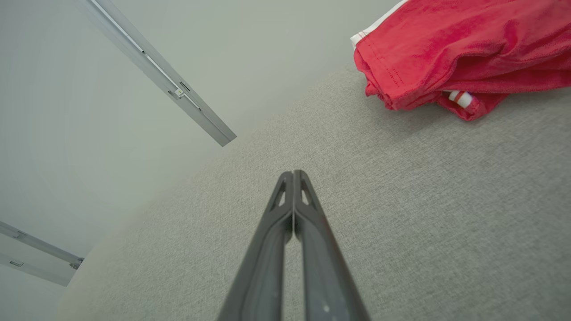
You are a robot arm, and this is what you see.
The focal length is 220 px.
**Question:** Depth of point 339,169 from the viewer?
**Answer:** About 22.6 cm

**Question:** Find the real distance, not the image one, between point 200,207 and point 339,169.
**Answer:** About 22.4 cm

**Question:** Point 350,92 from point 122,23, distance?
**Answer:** About 65.7 cm

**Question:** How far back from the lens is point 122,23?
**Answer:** About 57.7 cm

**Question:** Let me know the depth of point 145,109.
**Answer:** About 71.2 cm

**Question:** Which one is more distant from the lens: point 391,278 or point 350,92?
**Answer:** Point 350,92

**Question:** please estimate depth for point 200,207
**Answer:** About 33.6 cm

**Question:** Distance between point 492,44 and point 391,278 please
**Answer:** About 17.6 cm

